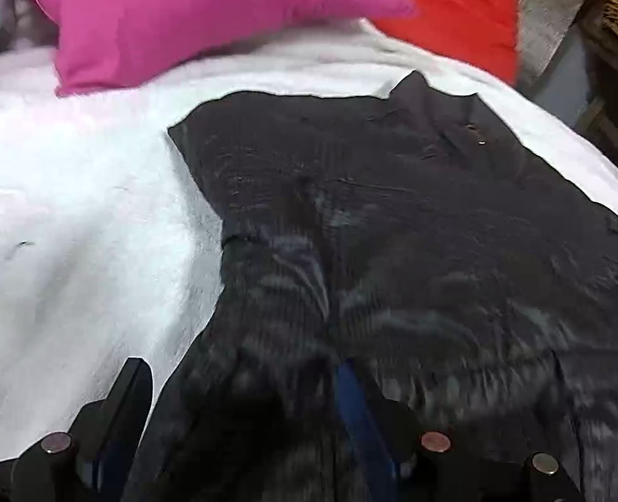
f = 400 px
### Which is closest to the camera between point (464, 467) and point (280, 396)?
Point (464, 467).

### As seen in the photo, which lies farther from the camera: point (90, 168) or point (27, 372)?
Point (90, 168).

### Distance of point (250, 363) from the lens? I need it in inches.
5.6 inches.

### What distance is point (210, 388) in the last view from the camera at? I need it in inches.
5.3 inches.

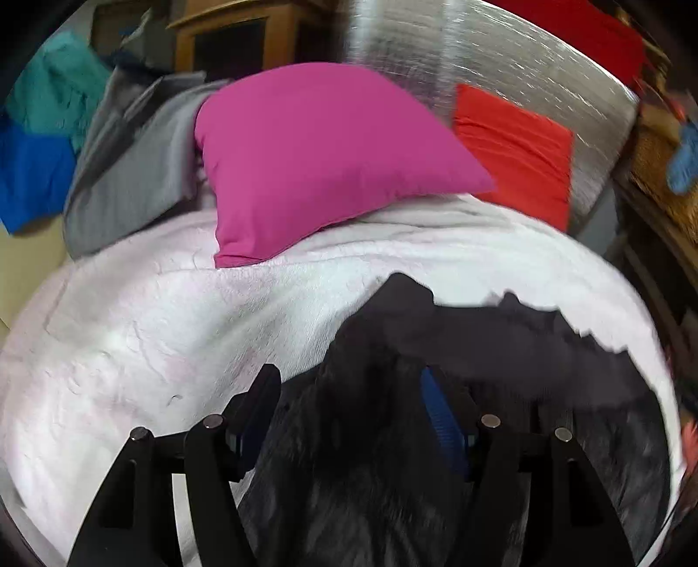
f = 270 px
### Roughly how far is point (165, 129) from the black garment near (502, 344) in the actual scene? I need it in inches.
19.9 inches.

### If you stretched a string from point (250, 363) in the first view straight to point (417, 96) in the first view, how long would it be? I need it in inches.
13.4 inches.

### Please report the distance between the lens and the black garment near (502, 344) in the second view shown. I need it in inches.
8.0 inches.

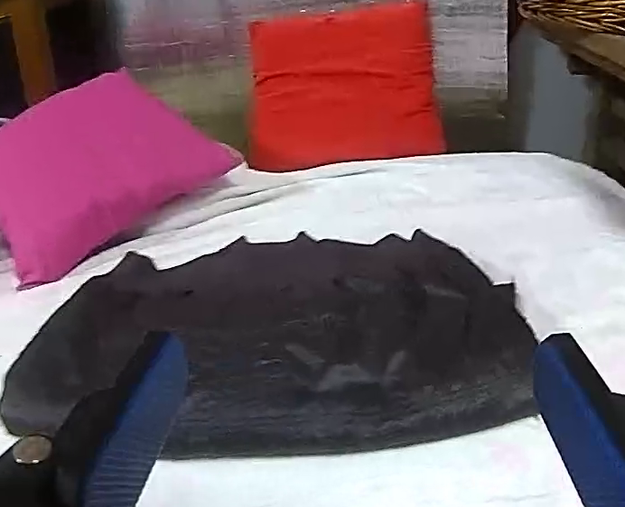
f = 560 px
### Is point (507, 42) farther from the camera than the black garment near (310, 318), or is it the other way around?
Point (507, 42).

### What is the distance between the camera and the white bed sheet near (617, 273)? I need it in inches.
25.2 inches.

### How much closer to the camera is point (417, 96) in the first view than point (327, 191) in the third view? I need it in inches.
21.9 inches.

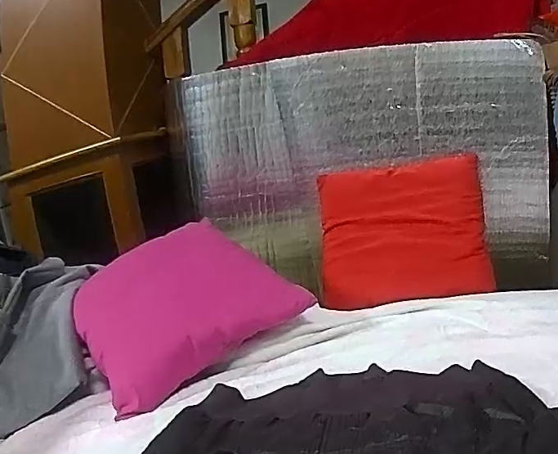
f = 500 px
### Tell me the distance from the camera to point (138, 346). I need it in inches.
32.2 inches.

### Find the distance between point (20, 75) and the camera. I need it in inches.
48.2 inches.

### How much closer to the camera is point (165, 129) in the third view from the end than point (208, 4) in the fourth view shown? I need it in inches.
43.2 inches.

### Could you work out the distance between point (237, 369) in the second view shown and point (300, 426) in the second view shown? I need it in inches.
3.5 inches.

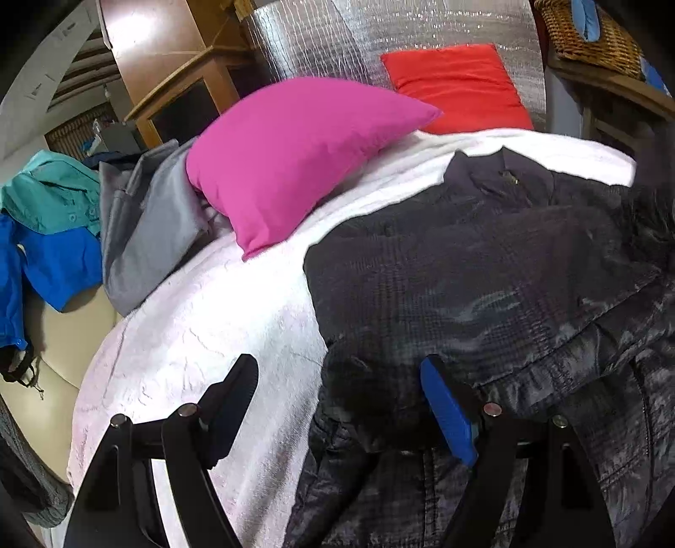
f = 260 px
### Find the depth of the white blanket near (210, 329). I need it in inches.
10.8 inches.

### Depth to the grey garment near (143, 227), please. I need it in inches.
15.9 inches.

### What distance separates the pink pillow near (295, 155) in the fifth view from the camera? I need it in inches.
12.5 inches.

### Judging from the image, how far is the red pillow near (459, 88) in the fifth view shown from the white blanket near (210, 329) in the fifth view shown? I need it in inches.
32.1 inches.

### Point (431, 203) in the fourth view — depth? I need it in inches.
45.8 inches.

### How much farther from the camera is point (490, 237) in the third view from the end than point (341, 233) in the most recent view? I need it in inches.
19.2 inches.

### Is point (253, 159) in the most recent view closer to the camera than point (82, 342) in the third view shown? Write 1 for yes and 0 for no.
1

